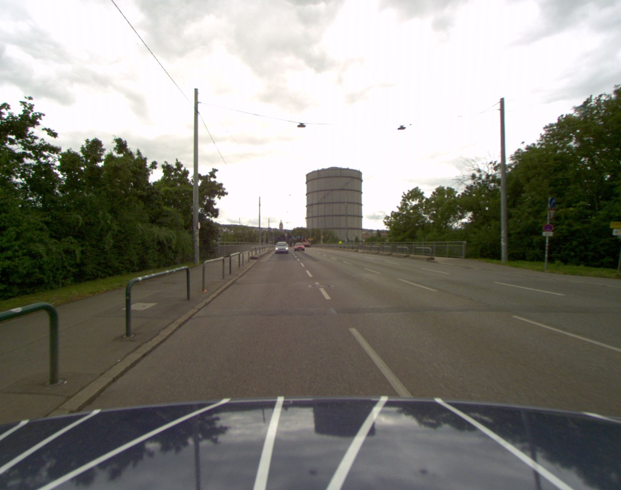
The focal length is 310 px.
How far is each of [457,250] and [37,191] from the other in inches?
1048

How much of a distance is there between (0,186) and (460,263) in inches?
939

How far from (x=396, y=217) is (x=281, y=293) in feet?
106

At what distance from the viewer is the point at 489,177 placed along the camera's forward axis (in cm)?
2751

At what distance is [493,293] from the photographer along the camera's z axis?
1008 cm

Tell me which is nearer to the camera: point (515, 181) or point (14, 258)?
point (14, 258)

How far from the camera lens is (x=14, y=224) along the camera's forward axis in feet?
22.1

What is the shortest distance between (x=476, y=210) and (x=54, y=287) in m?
32.9

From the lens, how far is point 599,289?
1140 cm

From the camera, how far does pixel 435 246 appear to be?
95.6 ft

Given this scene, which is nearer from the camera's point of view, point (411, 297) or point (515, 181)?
point (411, 297)

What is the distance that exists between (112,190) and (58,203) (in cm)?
230

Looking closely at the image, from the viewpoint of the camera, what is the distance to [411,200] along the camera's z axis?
4151 cm

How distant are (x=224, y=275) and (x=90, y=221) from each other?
232 inches

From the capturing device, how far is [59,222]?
8.74m

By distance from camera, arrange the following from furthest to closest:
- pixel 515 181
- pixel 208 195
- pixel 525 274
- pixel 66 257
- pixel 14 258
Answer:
1. pixel 515 181
2. pixel 208 195
3. pixel 525 274
4. pixel 66 257
5. pixel 14 258

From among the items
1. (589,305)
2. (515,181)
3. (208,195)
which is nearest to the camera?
(589,305)

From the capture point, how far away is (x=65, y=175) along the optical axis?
366 inches

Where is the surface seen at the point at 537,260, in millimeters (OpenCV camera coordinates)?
(15728, 1099, 23188)

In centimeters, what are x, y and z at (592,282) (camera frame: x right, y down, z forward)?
(1166, 157, 1404)

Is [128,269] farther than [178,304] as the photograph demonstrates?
Yes

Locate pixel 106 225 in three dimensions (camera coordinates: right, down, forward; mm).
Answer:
(-6976, -679, 9788)

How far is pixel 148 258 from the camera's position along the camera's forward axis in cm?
1332
